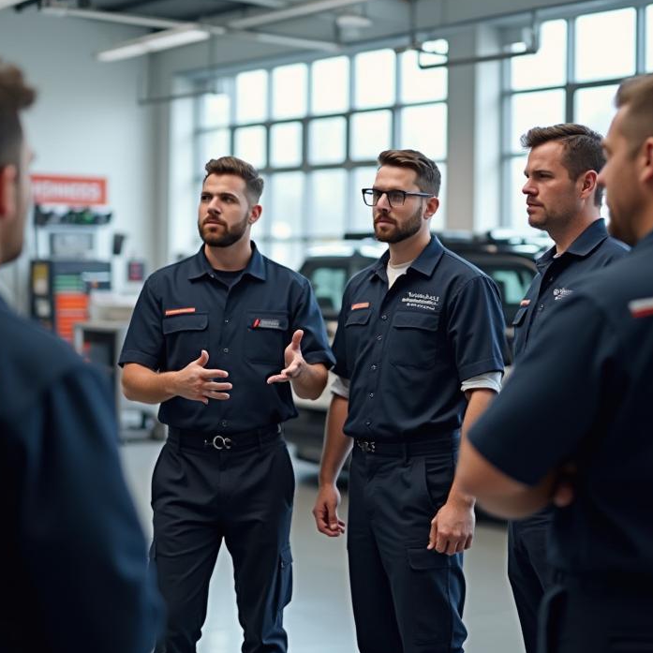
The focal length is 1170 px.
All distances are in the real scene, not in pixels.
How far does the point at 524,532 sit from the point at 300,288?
99cm

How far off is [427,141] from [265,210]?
2.99 meters

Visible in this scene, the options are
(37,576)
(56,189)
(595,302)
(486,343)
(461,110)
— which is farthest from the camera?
(56,189)

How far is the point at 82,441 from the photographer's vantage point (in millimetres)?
1284

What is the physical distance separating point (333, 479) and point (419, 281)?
2.03ft

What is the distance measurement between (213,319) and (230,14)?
11.2 meters

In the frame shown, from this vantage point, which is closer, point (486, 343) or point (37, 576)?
point (37, 576)

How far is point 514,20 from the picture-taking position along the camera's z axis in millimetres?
11439

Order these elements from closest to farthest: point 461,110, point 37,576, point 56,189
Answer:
point 37,576 → point 461,110 → point 56,189

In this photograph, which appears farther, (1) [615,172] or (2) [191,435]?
(2) [191,435]

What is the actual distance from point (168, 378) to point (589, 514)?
169cm

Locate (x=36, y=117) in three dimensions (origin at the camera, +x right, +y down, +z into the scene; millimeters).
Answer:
(-3475, -2500, 13965)

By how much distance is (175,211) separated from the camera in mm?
15388

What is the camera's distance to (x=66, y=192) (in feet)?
48.0

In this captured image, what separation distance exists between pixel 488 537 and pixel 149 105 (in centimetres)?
1041

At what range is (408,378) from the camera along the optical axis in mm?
3115

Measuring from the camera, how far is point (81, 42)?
1478 centimetres

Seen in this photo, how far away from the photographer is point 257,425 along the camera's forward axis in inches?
128

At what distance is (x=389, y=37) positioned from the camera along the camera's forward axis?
12388 millimetres

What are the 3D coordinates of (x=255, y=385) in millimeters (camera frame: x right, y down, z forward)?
(-200, 165, 3286)

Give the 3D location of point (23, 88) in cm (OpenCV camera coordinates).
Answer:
(-35, -28, 136)

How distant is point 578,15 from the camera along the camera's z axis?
11.1 m

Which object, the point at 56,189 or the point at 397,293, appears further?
the point at 56,189
